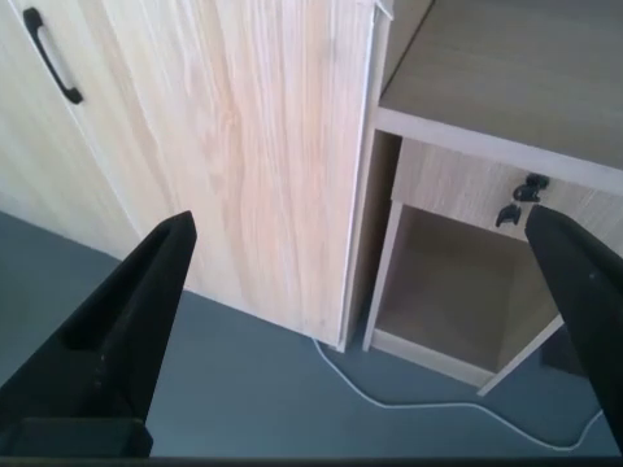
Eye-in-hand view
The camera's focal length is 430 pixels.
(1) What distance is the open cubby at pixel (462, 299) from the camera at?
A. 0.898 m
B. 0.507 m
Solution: A
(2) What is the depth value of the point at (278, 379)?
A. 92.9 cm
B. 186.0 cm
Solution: A
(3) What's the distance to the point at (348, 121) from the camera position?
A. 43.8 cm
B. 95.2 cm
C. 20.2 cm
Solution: A
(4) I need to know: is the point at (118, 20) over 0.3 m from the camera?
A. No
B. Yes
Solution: B
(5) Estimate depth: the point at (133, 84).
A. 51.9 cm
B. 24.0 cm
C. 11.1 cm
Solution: A
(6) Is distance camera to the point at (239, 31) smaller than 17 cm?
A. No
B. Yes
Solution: A
